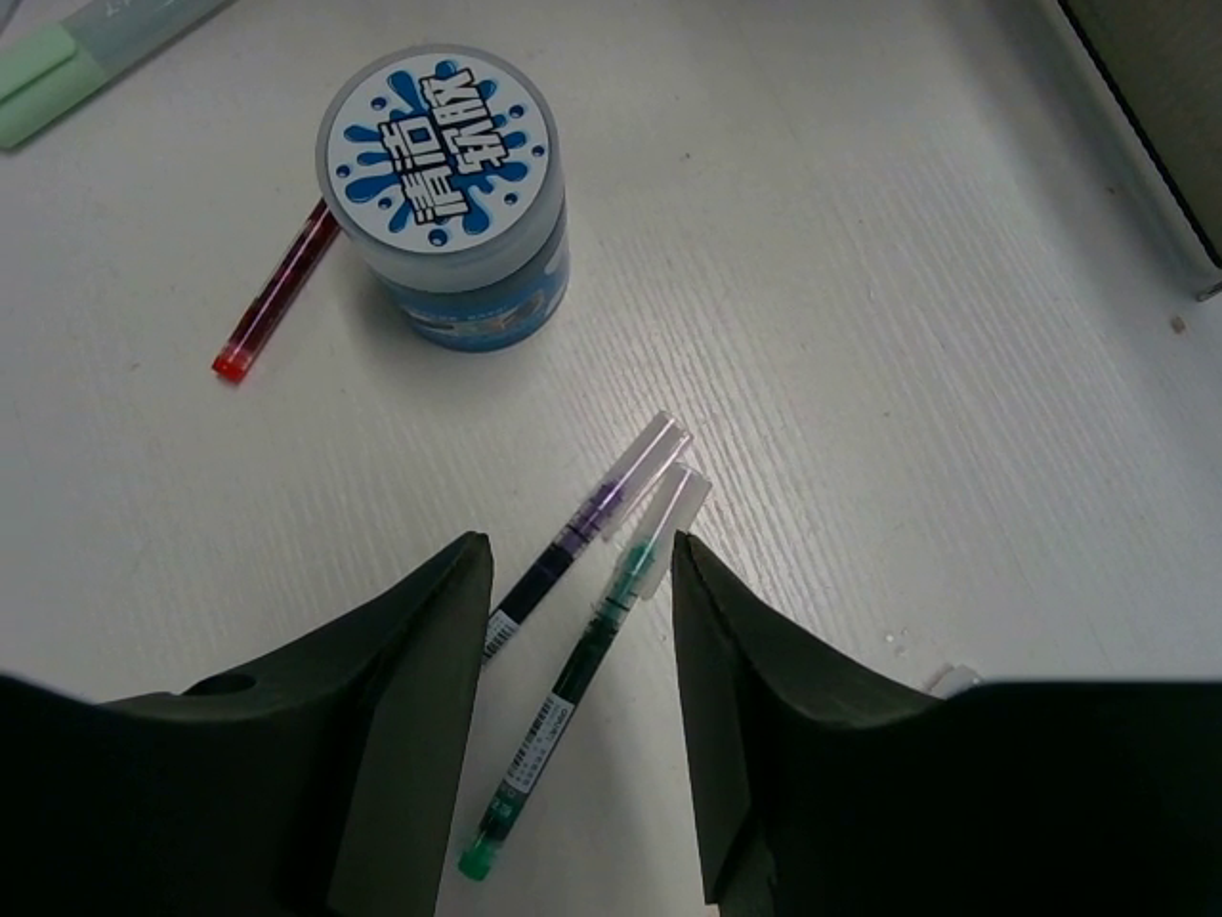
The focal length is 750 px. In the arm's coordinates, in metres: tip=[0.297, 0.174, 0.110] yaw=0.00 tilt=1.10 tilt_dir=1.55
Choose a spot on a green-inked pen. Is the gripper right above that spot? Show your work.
Green-inked pen: pixel (583, 669)
Where the gripper would land: (578, 583)
Offset right in the image ≈ 0.002 m
Offset up in the image ≈ -0.027 m
Image right, in the arm's axes = (cos(yaw), sin(yaw)) = (cos(0.00), sin(0.00)) = (1.000, 0.000)
Image up, in the arm's axes = (-sin(yaw), cos(yaw)) = (0.000, 1.000)
Move = offset right × image right + offset up × image up = 0.002 × (1.000, 0.000) + (-0.027) × (0.000, 1.000) = (0.002, -0.027) m
New position = tip + move = (0.297, 0.174) + (0.002, -0.027) = (0.299, 0.147) m
Length of the move = √(0.002² + (-0.027)²) = 0.027 m
Lined up (within 0.02 m)? 0.027 ≥ 0.02, so no
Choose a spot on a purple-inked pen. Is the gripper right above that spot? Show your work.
Purple-inked pen: pixel (583, 535)
Where the gripper would land: (578, 583)
Offset right in the image ≈ 0.001 m
Offset up in the image ≈ 0.015 m
Image right, in the arm's axes = (cos(yaw), sin(yaw)) = (cos(0.00), sin(0.00)) = (1.000, 0.000)
Image up, in the arm's axes = (-sin(yaw), cos(yaw)) = (0.000, 1.000)
Move = offset right × image right + offset up × image up = 0.001 × (1.000, 0.000) + 0.015 × (0.000, 1.000) = (0.001, 0.015) m
New position = tip + move = (0.297, 0.174) + (0.001, 0.015) = (0.298, 0.189) m
Length of the move = √(0.001² + 0.015²) = 0.015 m
Lined up (within 0.02 m)? 0.015 < 0.02, so yes
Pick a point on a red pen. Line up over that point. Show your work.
Red pen: pixel (277, 297)
Where the gripper would land: (578, 583)
Offset right in the image ≈ -0.104 m
Offset up in the image ≈ 0.094 m
Image right, in the arm's axes = (cos(yaw), sin(yaw)) = (cos(0.00), sin(0.00)) = (1.000, 0.000)
Image up, in the arm's axes = (-sin(yaw), cos(yaw)) = (0.000, 1.000)
Move = offset right × image right + offset up × image up = -0.104 × (1.000, 0.000) + 0.094 × (0.000, 1.000) = (-0.104, 0.094) m
New position = tip + move = (0.297, 0.174) + (-0.104, 0.094) = (0.193, 0.268) m
Length of the move = √((-0.104)² + 0.094²) = 0.140 m
Lined up already (within 0.02 m)? 0.140 ≥ 0.02, so no
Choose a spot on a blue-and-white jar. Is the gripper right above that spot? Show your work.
Blue-and-white jar: pixel (445, 191)
Where the gripper would land: (578, 583)
Offset right in the image ≈ -0.036 m
Offset up in the image ≈ 0.095 m
Image right, in the arm's axes = (cos(yaw), sin(yaw)) = (cos(0.00), sin(0.00)) = (1.000, 0.000)
Image up, in the arm's axes = (-sin(yaw), cos(yaw)) = (0.000, 1.000)
Move = offset right × image right + offset up × image up = -0.036 × (1.000, 0.000) + 0.095 × (0.000, 1.000) = (-0.036, 0.095) m
New position = tip + move = (0.297, 0.174) + (-0.036, 0.095) = (0.261, 0.269) m
Length of the move = √((-0.036)² + 0.095²) = 0.102 m
Lined up (within 0.02 m)? 0.102 ≥ 0.02, so no
